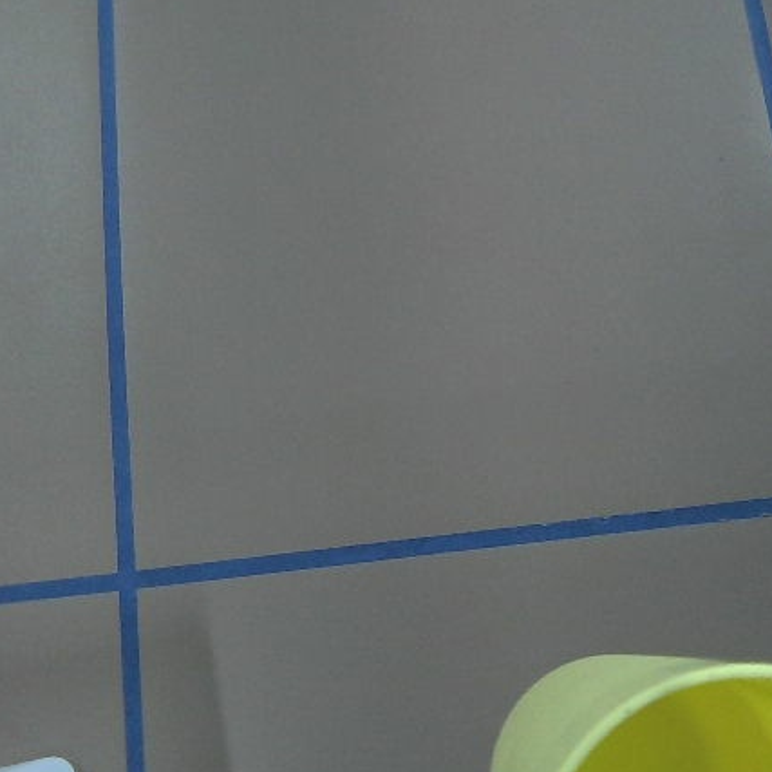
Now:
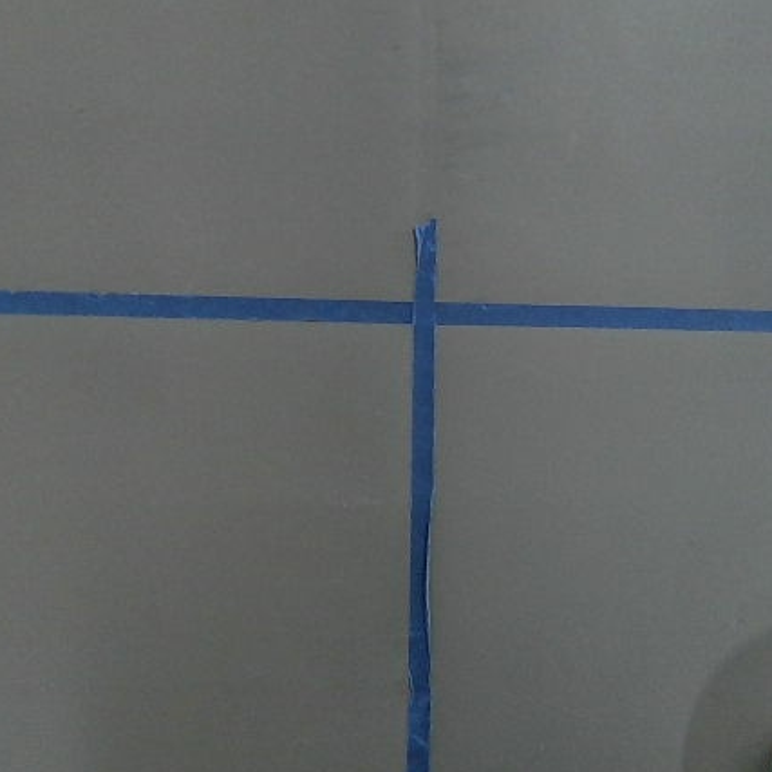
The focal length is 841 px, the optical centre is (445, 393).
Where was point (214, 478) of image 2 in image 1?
[716, 651]
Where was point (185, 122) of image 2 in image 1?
[642, 379]
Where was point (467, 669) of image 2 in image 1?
out of view
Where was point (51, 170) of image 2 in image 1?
[554, 431]
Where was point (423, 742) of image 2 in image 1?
out of view
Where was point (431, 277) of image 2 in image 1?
out of view
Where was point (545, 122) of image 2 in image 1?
out of view
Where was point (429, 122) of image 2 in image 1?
out of view
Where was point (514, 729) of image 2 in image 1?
out of view
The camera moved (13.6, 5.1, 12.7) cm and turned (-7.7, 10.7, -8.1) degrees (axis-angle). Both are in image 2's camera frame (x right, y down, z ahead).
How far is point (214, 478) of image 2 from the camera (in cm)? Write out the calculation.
Match in image 1: (716, 651)
Lens distortion: small
Corrected for the turn = (716, 651) rotated by (7.7, -10.7, 8.1) degrees = (517, 547)
Parallax in x = 517 - 214 = 303 px
Pixels from centre = 517 - 445 = 72 px
Depth = (focal length * move right - pixels from centre * move ahead) / parallax = (841 * 13.6 - 72 * 12.7) / 303 = (11437.6 - 914.4) / 303 = 10523.2 / 303 = 34.7 cm
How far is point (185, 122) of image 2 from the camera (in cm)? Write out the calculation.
Match in image 1: (642, 379)
Lens distortion: small
Corrected for the turn = (642, 379) rotated by (7.7, -10.7, 8.1) degrees = (491, 284)
Parallax in x = 491 - 185 = 306 px
Pixels from centre = 491 - 445 = 46 px
Depth = (focal length * move right - pixels from centre * move ahead) / parallax = (841 * 13.6 - 46 * 12.7) / 306 = (11437.6 - 584.2) / 306 = 10853.4 / 306 = 35.5 cm
